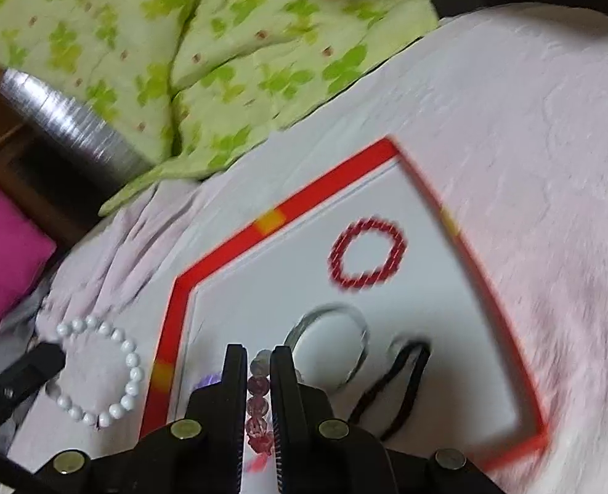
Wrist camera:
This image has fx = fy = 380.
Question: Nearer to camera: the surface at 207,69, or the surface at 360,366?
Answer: surface at 360,366

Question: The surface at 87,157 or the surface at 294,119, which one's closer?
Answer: surface at 294,119

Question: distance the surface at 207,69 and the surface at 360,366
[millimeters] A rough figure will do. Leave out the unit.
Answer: 730

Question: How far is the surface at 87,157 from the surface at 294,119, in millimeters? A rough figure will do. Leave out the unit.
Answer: 754

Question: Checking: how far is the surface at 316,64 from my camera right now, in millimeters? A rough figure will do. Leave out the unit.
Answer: 643

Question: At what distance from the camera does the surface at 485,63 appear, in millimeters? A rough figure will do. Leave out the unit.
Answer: 352

